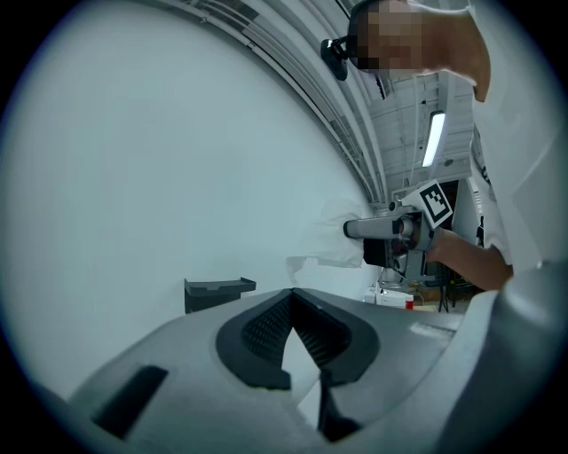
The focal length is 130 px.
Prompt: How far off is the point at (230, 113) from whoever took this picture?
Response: The camera is 44.4cm from the point at (230, 113).

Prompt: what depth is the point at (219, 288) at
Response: It's roughly 26.5cm from the lens.

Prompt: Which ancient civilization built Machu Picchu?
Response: The Inca.

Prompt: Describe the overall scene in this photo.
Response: A wide-angle view from a gripper shows its dark ridged jaws in front of a large pale wall. To the right, a person in light clothing holds another device with a black-and-white square marker on it. Pipes or conduits run along the upper part of the room, and a bright light is on overhead.

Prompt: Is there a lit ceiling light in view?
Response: Yes, on the right side.

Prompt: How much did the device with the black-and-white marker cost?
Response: The photo gives no way to tell what that device cost.

